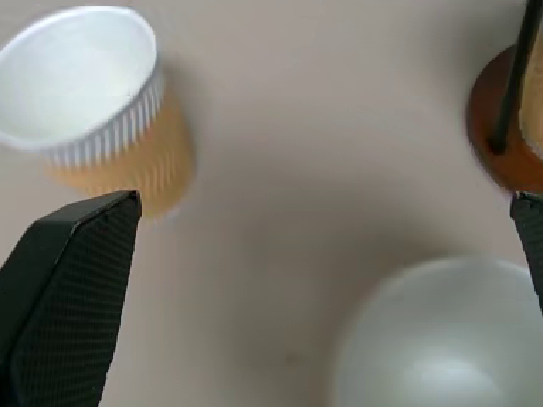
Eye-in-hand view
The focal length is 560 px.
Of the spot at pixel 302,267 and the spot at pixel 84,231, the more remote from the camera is the spot at pixel 302,267.
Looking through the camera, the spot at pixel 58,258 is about 7.1 centimetres away.
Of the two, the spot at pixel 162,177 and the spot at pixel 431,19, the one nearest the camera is the spot at pixel 162,177.
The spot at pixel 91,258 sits 8.1 centimetres from the camera.
